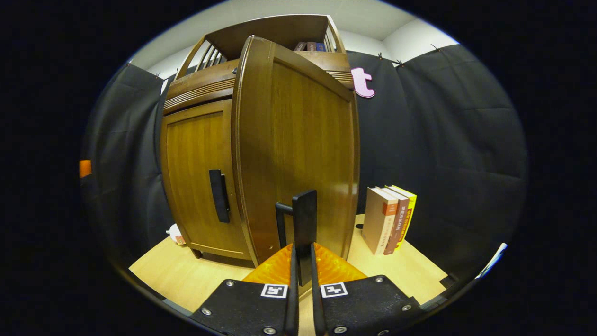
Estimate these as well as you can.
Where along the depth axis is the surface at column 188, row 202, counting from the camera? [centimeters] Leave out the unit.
37.0
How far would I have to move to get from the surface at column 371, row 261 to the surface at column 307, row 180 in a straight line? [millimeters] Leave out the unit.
532
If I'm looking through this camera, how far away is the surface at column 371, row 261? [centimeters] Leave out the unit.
43.6
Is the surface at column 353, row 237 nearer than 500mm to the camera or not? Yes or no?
No.
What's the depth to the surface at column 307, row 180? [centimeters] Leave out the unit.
21.3
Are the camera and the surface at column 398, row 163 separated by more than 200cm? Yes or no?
No.
